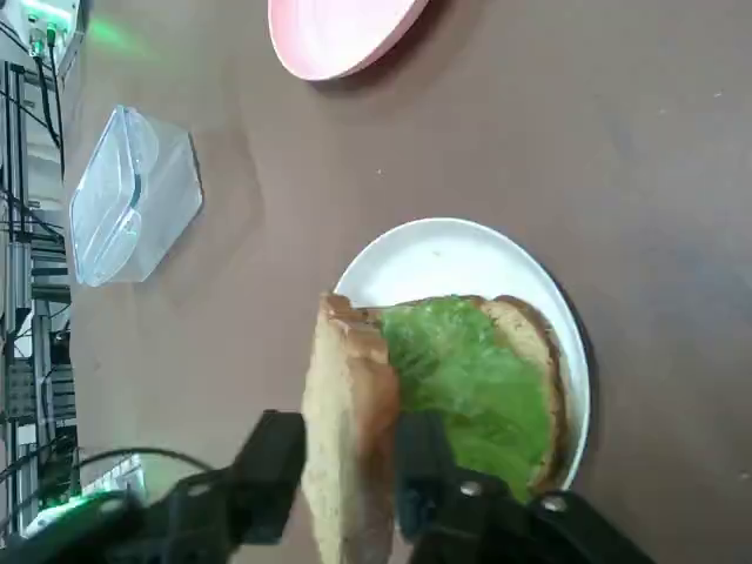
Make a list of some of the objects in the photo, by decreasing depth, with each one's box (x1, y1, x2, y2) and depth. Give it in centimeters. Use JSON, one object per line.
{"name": "clear plastic container", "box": [69, 106, 202, 287], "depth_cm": 45.5}
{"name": "pink plate", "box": [268, 0, 429, 81], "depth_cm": 37.2}
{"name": "white plate", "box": [335, 219, 590, 489], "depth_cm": 28.5}
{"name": "green lettuce leaf", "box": [381, 296, 552, 501], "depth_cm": 23.1}

